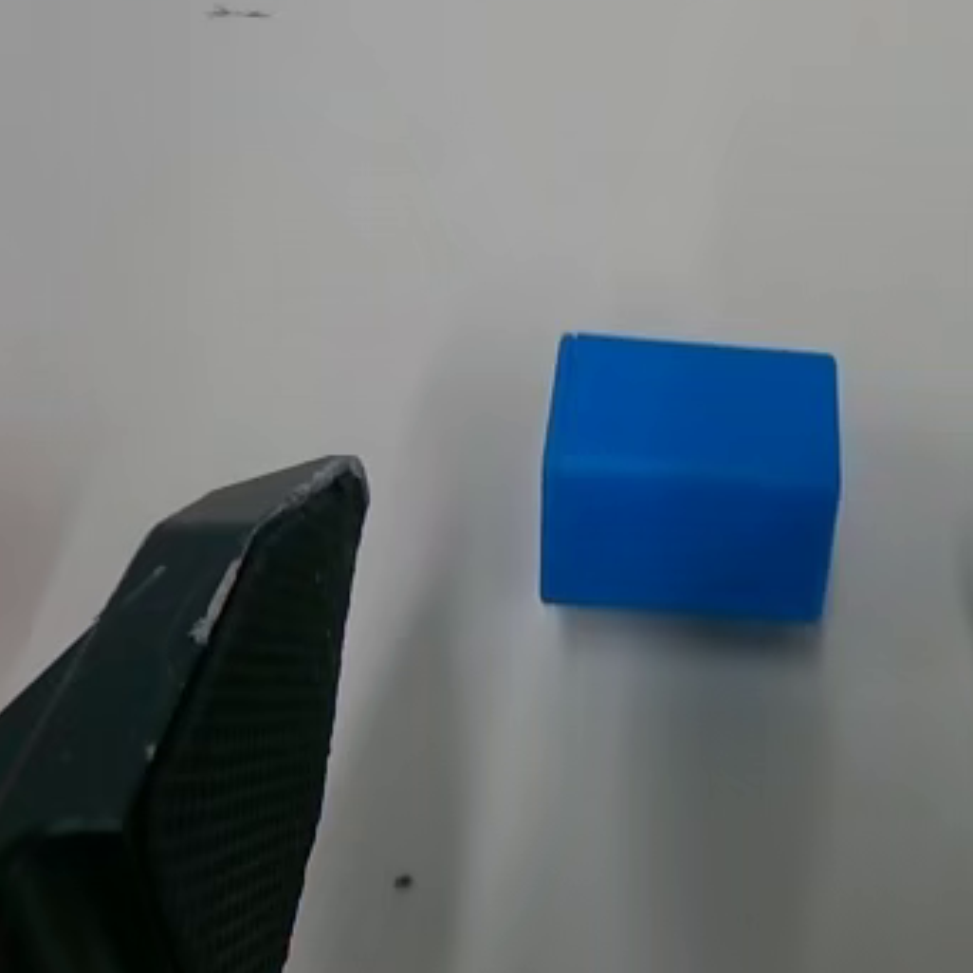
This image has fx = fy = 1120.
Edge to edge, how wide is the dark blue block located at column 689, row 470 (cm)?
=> 2.8
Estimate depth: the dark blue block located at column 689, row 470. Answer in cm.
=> 10.7
